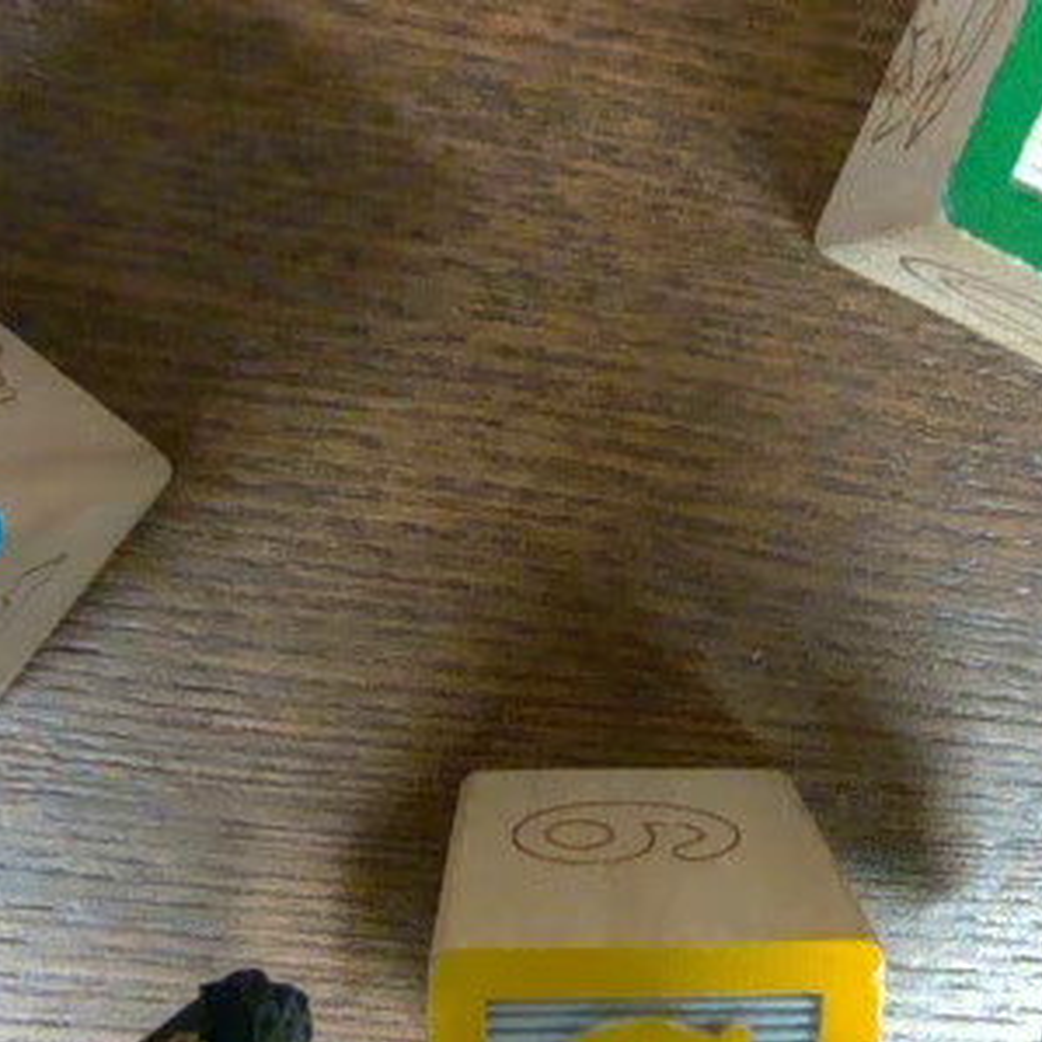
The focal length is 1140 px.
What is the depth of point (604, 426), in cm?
9.4
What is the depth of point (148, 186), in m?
0.087
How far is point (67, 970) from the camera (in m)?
0.104
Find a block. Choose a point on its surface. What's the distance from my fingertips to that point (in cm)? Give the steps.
Where the fingertips would meet: at (624, 1030), depth: about 9.5 cm
Block: at (653, 939), depth: about 7.3 cm
Ahead = object depth - fingertip depth = 7.3 - 9.5 = -2.2 cm
Right of the fingertips: about 0.2 cm
Down from the fingertips: about -1.4 cm
Distance = sqrt(ahead^2 + right^2 + down^2) = sqrt((-2.2)^2 + 0.2^2 + (-1.4)^2) = 2.6 cm
